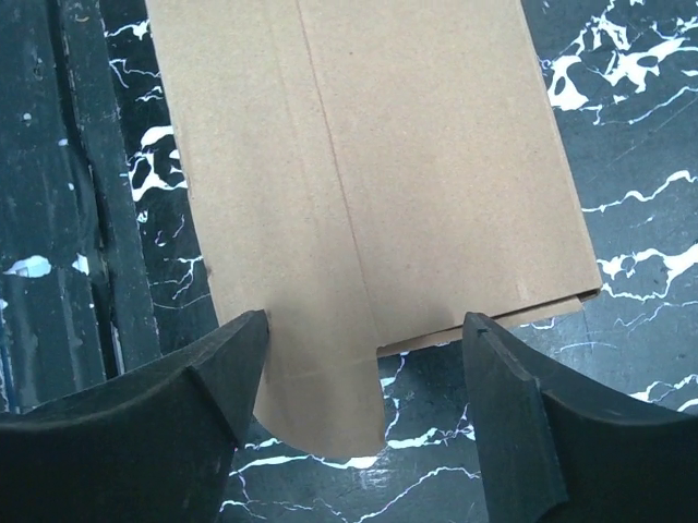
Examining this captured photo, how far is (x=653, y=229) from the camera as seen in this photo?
216 mm

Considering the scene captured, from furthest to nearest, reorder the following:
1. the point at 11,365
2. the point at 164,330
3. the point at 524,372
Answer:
the point at 11,365, the point at 164,330, the point at 524,372

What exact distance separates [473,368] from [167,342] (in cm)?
19.8

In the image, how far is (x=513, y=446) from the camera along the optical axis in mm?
90

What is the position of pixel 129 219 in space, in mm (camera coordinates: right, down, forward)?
(-125, -24, 281)

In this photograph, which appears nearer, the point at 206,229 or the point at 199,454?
the point at 199,454

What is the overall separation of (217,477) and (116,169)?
0.753 ft

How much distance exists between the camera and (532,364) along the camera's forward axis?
0.095m

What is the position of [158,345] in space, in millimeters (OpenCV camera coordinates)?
(-106, 47, 273)

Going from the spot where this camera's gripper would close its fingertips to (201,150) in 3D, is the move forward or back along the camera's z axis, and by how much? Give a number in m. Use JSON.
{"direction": "forward", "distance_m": 0.020}

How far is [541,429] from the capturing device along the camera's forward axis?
0.074 meters

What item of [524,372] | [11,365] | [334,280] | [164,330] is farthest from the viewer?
[11,365]

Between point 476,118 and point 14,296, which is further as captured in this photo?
point 14,296

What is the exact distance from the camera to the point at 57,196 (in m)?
0.294

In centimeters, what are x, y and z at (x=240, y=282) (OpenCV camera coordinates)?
(-3.7, 0.7, 16.6)

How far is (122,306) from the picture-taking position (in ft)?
0.923

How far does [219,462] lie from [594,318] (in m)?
0.187

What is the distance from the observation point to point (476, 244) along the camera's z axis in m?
0.170

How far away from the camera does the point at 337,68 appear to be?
171mm

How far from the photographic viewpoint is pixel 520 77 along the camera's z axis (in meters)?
0.180

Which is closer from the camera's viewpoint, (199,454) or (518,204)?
(199,454)

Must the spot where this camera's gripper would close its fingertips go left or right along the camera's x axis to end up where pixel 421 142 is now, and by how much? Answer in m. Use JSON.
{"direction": "right", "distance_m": 0.023}

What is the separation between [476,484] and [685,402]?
108mm

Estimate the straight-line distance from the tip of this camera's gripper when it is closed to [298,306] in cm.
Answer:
2.5

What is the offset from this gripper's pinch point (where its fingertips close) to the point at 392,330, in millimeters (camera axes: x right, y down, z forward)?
(11, 5, 15)
